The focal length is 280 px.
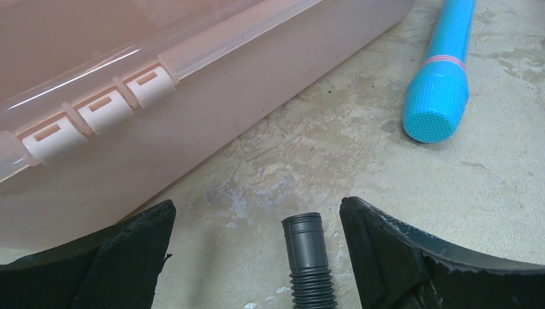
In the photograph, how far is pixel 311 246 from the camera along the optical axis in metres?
0.156

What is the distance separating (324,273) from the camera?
15.2cm

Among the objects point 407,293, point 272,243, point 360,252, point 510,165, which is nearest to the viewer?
point 407,293

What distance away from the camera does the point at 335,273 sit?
178 millimetres

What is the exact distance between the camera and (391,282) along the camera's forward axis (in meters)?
0.096

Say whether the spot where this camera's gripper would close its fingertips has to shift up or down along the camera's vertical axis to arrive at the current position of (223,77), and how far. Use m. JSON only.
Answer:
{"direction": "up", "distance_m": 0.068}

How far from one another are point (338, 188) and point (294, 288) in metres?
0.083

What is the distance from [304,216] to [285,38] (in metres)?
0.105

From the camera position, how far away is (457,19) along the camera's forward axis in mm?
265

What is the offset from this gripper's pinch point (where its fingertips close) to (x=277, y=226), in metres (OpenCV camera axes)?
(0.008, 0.023, 0.046)

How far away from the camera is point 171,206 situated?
14.4 cm

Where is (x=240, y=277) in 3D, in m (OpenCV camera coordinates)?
(-0.024, 0.077, 0.177)

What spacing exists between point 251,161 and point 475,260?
0.169 metres

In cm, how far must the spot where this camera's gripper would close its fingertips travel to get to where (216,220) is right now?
6.3

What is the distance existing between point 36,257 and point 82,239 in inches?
0.62

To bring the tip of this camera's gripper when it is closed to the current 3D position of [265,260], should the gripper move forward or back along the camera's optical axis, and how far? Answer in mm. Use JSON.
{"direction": "forward", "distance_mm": 34}

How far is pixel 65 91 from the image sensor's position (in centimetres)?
10.0

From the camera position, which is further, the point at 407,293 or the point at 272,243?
the point at 272,243

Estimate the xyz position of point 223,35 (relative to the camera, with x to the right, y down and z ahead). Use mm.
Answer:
(-25, -56, 127)

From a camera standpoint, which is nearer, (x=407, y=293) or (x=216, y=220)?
(x=407, y=293)

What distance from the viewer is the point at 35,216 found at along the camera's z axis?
0.409 ft

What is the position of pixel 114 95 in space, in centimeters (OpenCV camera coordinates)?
(-6.3, -2.4, 10.6)

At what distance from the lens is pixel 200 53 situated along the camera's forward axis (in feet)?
0.401

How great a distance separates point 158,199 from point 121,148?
0.273 feet

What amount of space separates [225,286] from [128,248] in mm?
92

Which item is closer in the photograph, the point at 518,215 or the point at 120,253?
the point at 120,253

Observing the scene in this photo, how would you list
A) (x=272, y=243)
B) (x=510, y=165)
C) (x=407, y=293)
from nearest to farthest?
(x=407, y=293)
(x=272, y=243)
(x=510, y=165)
